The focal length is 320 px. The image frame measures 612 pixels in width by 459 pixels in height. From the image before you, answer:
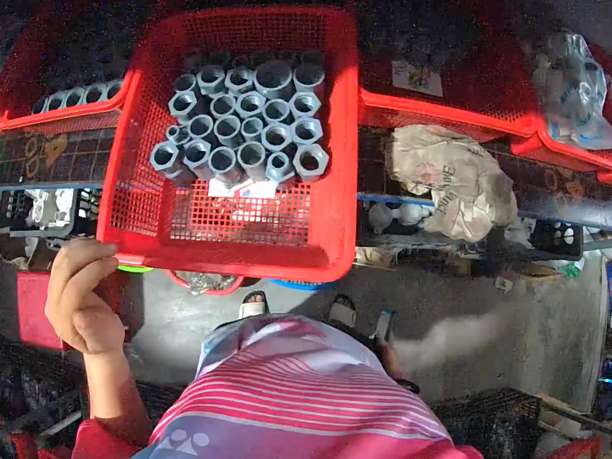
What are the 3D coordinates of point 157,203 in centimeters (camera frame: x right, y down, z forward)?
(-19.9, -3.5, 39.0)

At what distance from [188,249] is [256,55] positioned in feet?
0.86

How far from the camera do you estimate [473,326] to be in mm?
1286

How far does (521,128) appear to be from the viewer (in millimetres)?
336

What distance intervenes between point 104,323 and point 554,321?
199.7 cm

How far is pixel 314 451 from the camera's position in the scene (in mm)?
178

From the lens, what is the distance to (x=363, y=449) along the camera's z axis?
18.4cm

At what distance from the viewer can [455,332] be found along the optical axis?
127.8 centimetres

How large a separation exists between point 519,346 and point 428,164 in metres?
1.47

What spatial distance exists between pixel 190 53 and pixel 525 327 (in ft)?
5.82

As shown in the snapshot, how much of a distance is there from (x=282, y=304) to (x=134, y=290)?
24.91 inches

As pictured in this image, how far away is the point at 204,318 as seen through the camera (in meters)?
1.22

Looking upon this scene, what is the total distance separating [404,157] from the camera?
399 mm

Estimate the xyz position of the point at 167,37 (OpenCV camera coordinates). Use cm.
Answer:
(-20.5, -28.4, 36.7)

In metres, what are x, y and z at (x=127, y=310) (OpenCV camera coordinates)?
(-0.770, 0.339, 1.160)

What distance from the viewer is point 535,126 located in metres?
0.34

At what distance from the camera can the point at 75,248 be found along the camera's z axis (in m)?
0.18
